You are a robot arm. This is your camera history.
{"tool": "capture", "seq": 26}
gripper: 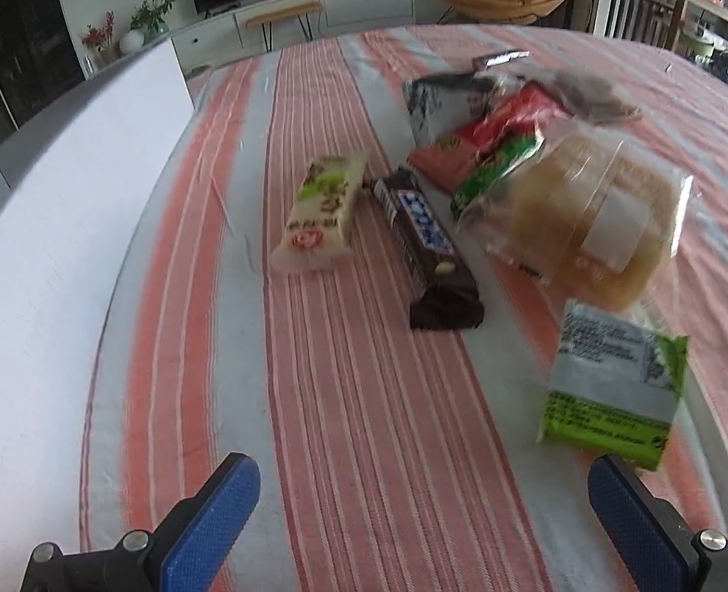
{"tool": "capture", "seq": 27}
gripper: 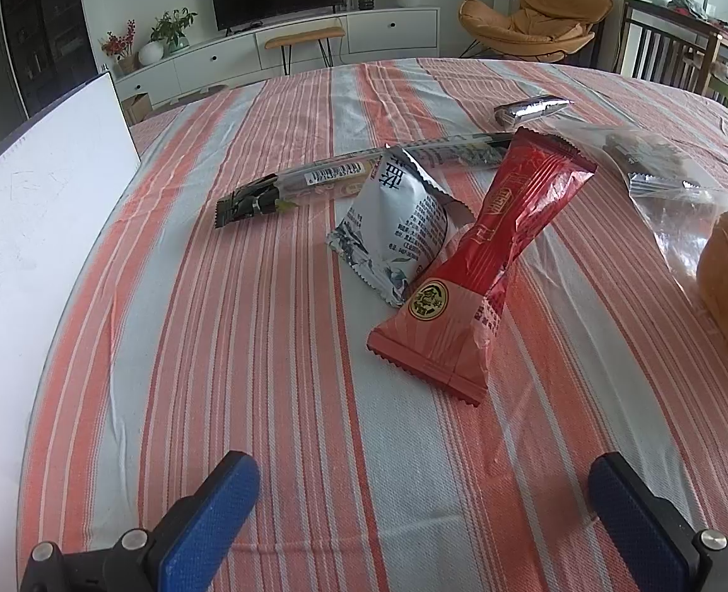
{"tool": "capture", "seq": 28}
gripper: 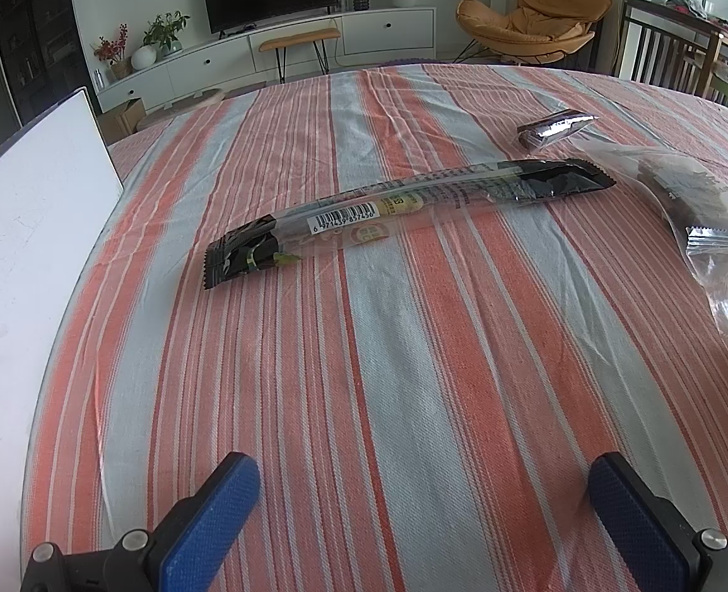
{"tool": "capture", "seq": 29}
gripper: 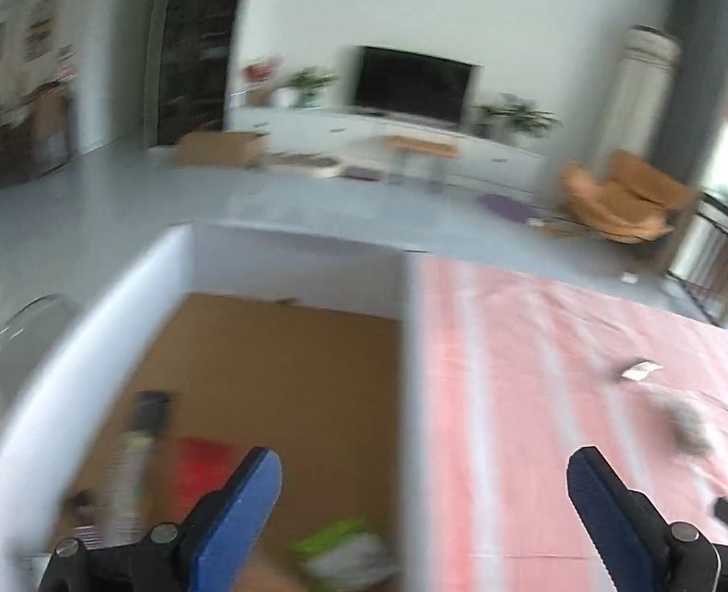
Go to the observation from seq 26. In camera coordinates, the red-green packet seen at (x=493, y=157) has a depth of 211mm.
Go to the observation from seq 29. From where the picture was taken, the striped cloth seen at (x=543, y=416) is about 400mm away.
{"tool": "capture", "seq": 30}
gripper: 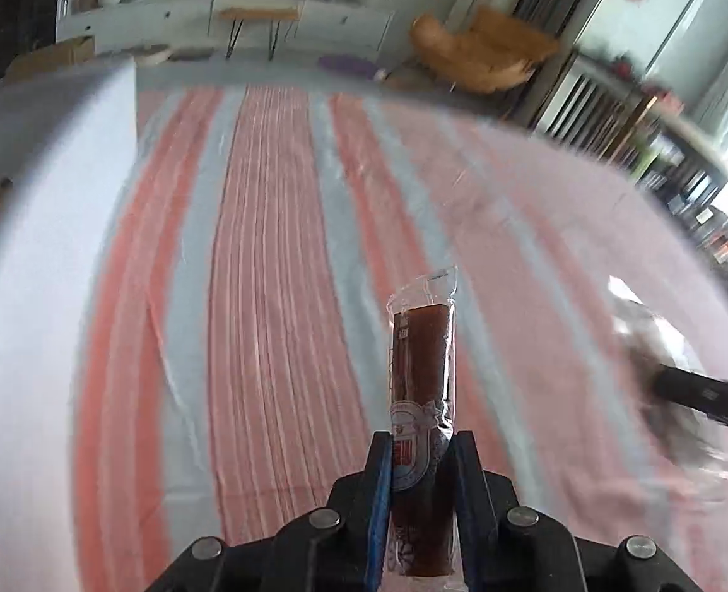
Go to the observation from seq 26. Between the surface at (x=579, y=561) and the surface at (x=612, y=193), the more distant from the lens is the surface at (x=612, y=193).
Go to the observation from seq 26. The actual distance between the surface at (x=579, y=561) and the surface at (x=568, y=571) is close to 6mm.
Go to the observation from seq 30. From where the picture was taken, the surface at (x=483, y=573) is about 57mm away.
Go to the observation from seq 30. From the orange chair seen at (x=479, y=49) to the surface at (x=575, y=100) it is 703mm.
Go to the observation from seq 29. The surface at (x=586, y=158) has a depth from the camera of 2746mm.
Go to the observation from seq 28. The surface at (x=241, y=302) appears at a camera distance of 166mm.
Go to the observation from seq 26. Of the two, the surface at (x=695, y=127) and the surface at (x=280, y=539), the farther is the surface at (x=695, y=127).
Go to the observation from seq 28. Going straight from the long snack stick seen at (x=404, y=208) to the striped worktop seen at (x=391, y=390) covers 95mm.
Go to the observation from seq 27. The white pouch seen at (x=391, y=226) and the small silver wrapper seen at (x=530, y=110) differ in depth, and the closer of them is the white pouch.
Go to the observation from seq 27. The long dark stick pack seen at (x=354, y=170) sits 213mm from the camera.
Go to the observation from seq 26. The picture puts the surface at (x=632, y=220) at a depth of 134mm.
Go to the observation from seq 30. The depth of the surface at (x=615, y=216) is 544mm.
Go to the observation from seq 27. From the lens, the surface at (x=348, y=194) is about 214mm away.
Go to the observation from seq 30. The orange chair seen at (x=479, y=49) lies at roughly 1945mm from the camera.
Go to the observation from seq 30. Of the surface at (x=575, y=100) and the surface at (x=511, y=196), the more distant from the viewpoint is the surface at (x=575, y=100).
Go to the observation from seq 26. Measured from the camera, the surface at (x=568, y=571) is 97mm away.
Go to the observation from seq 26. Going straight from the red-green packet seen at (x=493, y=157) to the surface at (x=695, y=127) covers 331mm.
